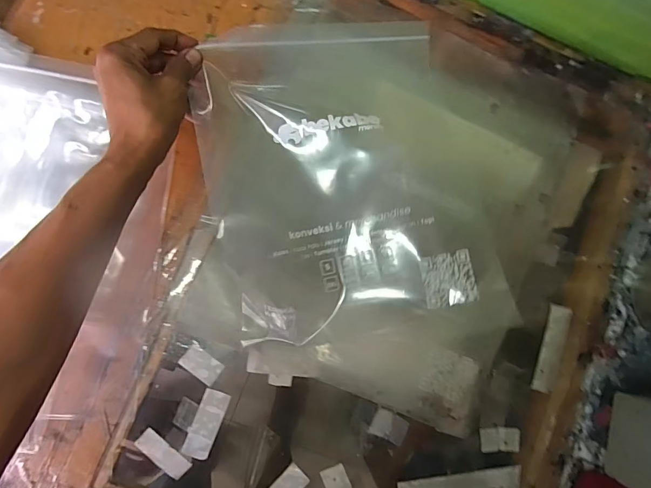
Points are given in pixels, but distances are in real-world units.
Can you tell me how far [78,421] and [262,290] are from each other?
221 mm

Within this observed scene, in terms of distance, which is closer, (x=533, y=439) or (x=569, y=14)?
(x=569, y=14)

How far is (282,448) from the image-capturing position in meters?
0.88

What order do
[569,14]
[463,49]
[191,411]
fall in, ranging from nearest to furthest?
[569,14]
[191,411]
[463,49]

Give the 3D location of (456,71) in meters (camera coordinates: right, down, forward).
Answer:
(0.153, -0.201, 0.451)

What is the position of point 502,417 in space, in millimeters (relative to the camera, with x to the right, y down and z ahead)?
(199, 195, 437)

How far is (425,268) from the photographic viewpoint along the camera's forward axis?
0.40 m

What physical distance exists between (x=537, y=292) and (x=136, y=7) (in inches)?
21.73

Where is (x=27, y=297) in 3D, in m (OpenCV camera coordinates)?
(-0.201, 0.036, 0.261)

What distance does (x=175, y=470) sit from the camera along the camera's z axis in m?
0.40

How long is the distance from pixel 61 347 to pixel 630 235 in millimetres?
591

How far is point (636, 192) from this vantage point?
0.47m

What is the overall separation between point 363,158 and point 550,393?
13.45 inches

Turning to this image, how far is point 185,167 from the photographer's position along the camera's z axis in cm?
41.8

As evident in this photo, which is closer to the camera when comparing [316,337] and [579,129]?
[316,337]

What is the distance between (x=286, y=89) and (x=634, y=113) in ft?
1.40

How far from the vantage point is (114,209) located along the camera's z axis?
12.12 inches

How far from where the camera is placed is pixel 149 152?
1.062 feet

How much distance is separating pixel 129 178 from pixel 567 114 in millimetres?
484

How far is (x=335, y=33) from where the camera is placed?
0.44 metres

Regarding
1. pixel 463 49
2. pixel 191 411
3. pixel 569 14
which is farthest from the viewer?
pixel 463 49

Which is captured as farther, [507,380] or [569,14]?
[507,380]

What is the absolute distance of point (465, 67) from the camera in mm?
453
